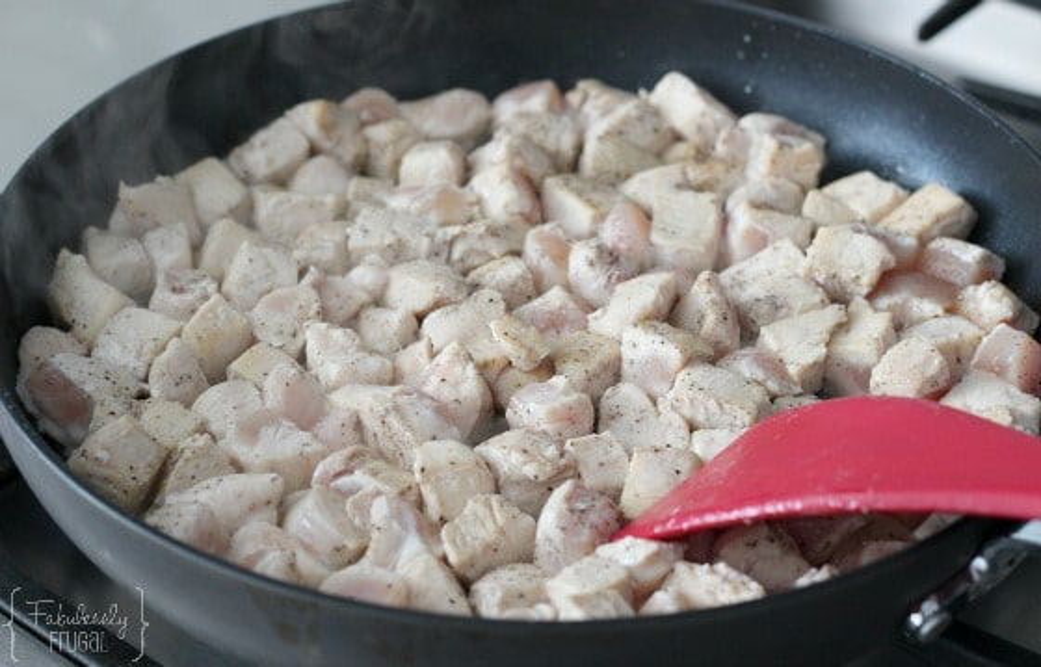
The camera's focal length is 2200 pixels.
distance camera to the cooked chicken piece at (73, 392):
565 mm.
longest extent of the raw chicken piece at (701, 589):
27 mm.
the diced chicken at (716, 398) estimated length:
26 mm.
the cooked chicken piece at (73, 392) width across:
23 mm.
